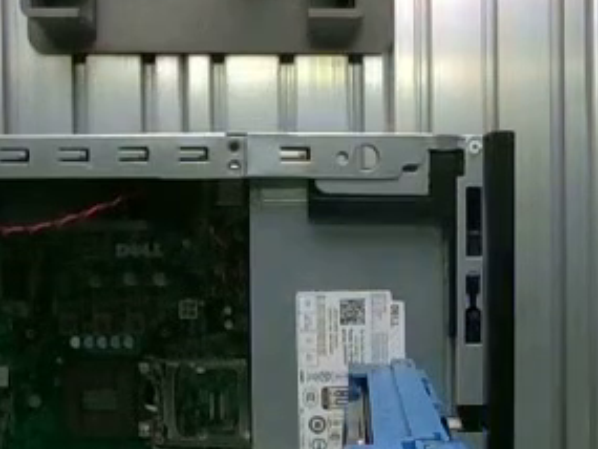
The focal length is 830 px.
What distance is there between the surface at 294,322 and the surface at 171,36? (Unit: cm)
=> 22.3cm
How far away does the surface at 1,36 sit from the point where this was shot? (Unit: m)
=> 0.486m
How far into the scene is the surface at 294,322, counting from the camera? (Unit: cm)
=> 32.5cm
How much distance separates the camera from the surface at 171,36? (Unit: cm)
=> 48.0cm
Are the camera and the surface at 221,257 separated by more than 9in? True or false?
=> true
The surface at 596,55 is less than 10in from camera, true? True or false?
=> false
